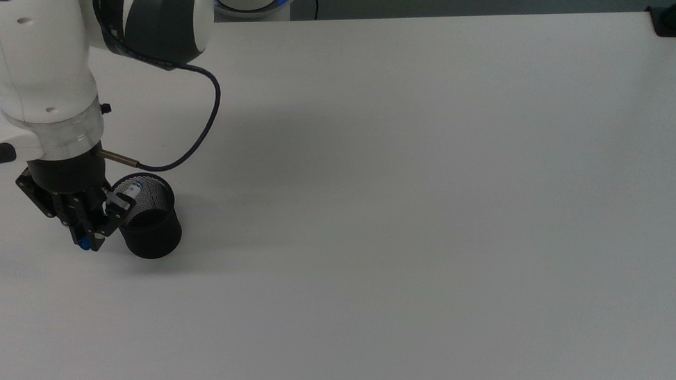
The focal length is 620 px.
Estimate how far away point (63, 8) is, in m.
0.487
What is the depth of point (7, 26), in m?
0.472
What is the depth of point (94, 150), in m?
0.626
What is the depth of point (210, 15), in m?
0.574
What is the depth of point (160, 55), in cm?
56.0
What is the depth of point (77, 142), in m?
0.582
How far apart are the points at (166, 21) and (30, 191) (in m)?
0.275
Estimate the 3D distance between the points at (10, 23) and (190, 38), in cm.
15.1
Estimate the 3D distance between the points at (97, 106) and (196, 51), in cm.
10.7
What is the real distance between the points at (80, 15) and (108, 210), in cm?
22.6
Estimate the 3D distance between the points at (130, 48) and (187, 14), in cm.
6.4
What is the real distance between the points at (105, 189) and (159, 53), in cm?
17.9
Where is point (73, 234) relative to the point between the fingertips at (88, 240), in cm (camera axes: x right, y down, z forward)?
-1.0, -0.7, -2.3
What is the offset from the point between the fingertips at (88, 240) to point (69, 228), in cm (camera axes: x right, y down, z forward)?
-1.3, -1.3, -2.9
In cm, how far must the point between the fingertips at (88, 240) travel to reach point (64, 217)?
5.5
